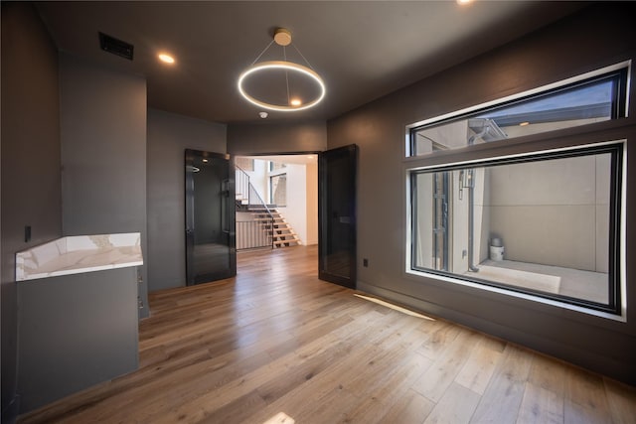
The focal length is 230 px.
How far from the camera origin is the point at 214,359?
199 centimetres

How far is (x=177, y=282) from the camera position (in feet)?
12.4

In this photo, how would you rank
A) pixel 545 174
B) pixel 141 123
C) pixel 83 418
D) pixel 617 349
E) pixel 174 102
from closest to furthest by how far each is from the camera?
pixel 83 418 < pixel 617 349 < pixel 545 174 < pixel 141 123 < pixel 174 102

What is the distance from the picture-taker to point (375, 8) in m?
1.81

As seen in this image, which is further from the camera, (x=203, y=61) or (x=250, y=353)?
(x=203, y=61)

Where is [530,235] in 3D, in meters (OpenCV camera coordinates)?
(2.25, 0.25, 2.42)

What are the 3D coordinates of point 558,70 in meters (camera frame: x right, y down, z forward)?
(2.05, -1.21, 1.94)

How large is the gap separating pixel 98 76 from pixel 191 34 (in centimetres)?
132

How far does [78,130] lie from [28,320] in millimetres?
1896

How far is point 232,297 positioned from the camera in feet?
11.1

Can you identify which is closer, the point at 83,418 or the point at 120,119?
the point at 83,418

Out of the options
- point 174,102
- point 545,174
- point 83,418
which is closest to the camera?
point 83,418

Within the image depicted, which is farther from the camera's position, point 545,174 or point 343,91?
point 343,91

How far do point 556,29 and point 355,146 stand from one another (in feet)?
7.45

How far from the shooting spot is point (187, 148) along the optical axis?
3889mm

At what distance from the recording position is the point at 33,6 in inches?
68.7

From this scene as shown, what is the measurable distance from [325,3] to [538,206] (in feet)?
8.97

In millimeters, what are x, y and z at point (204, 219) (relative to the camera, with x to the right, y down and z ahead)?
(-2053, 143, 4117)

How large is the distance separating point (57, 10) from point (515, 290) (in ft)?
15.5

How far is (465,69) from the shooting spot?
97.9 inches

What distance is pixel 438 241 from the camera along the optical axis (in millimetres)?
3215

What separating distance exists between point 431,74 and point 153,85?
11.4ft

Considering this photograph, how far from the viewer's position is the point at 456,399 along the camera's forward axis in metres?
1.58
